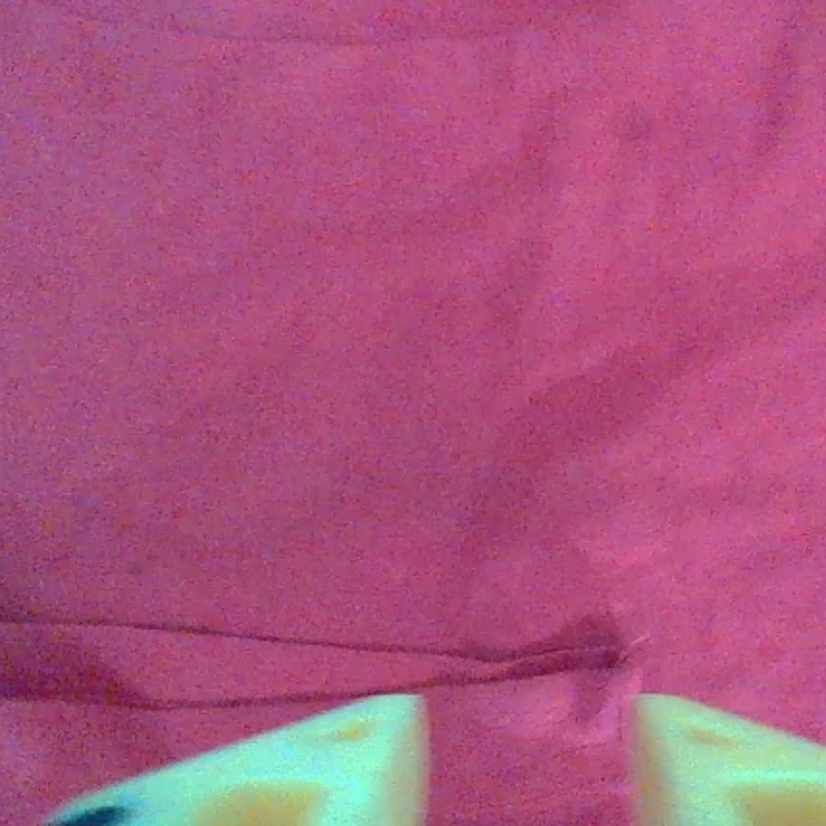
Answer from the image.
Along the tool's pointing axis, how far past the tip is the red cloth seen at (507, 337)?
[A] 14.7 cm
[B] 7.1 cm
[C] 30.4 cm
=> B
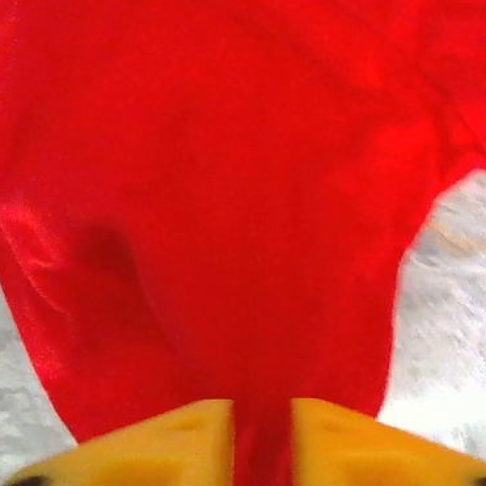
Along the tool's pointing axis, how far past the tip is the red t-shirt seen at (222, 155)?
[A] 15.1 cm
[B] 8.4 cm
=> B
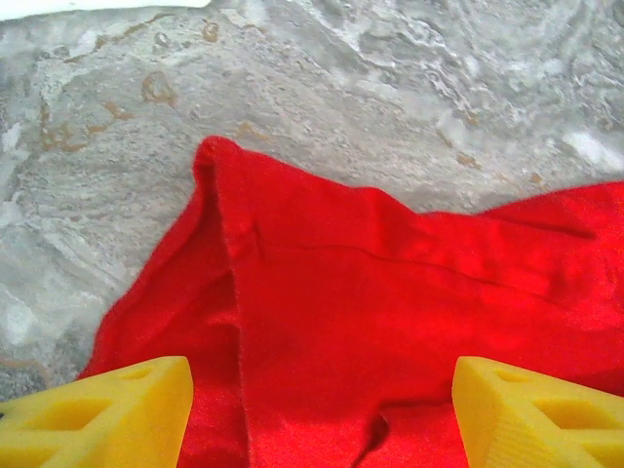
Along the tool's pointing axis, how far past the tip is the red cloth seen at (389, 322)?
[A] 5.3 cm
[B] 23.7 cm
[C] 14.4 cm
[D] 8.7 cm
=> A
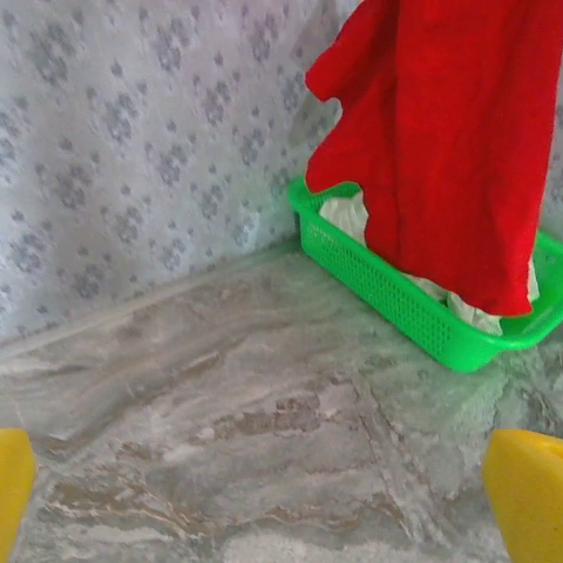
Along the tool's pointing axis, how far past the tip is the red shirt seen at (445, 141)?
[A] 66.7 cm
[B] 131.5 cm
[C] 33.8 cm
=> C
